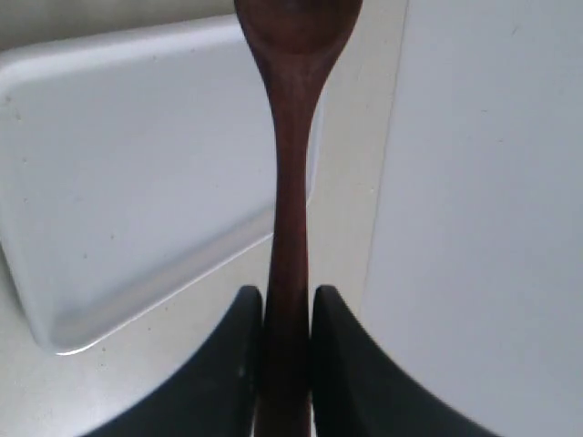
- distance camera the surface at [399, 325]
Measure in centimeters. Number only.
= 67.6
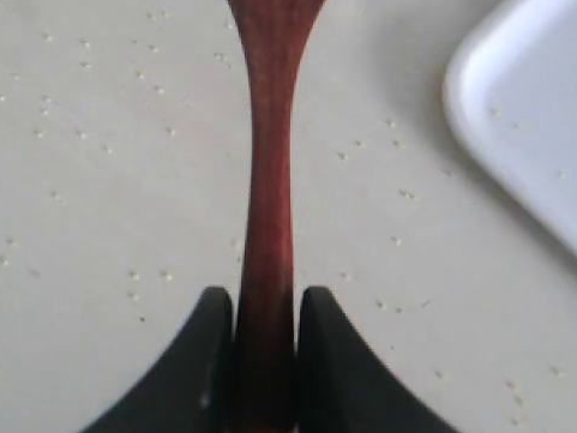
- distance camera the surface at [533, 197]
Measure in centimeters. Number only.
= 20.9
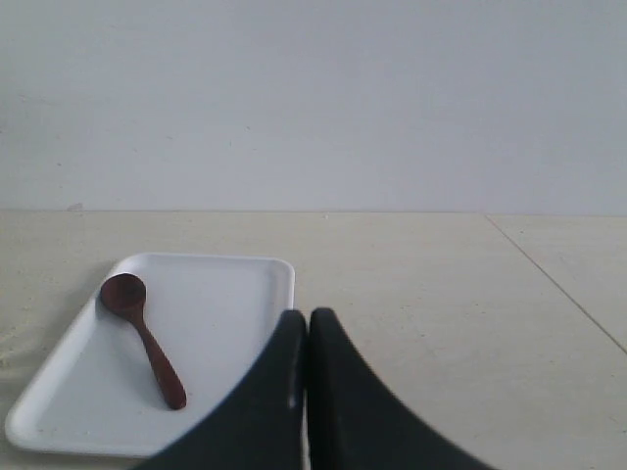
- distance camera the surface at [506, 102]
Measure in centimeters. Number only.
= 64.7
